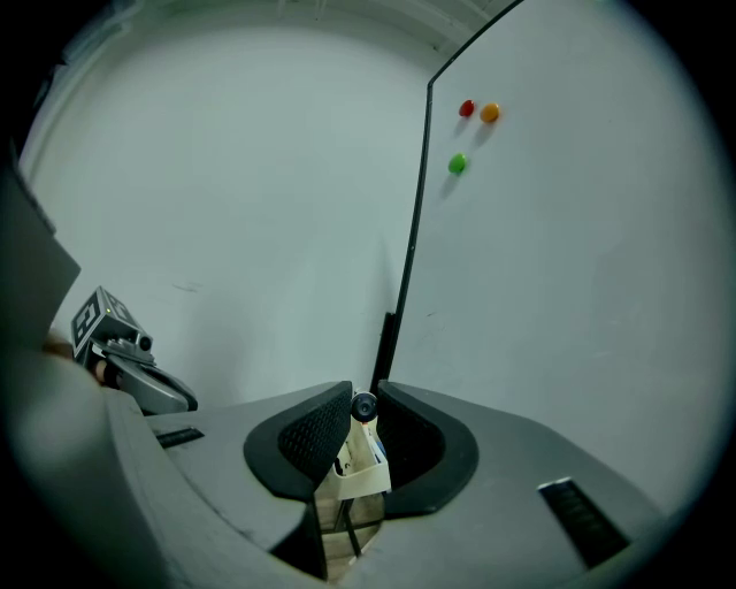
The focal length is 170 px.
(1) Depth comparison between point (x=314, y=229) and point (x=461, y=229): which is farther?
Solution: point (x=314, y=229)
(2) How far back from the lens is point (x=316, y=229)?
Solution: 24.6 inches
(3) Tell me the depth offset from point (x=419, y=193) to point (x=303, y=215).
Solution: 12.7 inches
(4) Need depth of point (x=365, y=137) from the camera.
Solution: 24.5 inches
